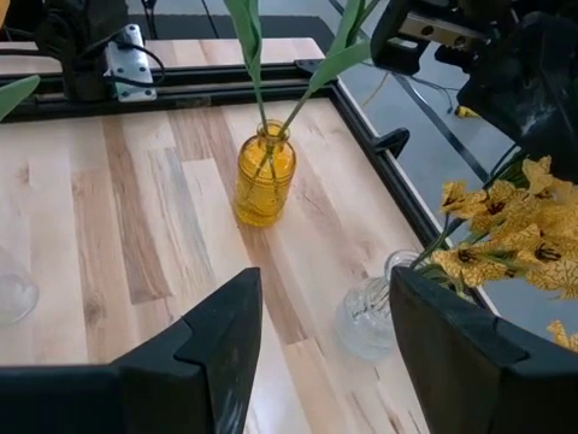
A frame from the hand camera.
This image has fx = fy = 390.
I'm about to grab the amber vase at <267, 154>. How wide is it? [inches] 2.5 inches
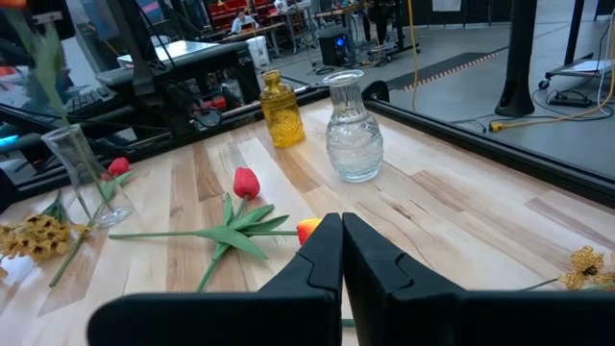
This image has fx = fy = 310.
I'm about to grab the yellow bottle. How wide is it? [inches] 2.4 inches
